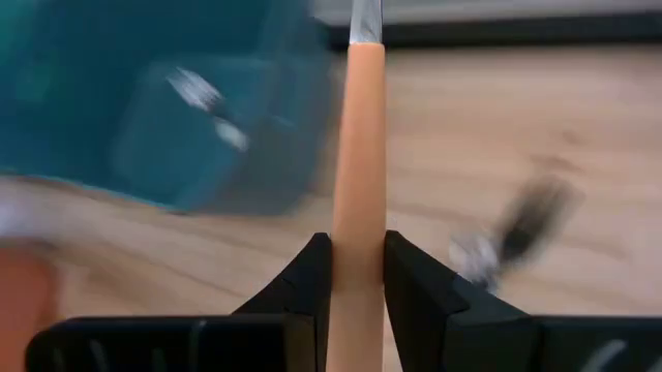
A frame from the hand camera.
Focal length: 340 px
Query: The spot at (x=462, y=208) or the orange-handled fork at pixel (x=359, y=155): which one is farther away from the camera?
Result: Farther: the spot at (x=462, y=208)
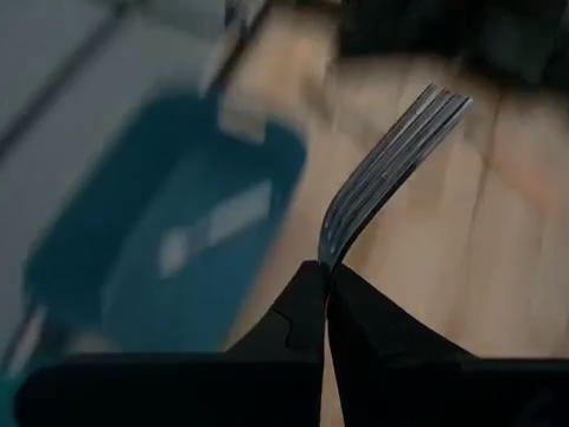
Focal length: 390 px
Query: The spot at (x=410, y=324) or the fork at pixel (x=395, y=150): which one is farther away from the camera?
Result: Farther: the fork at pixel (x=395, y=150)
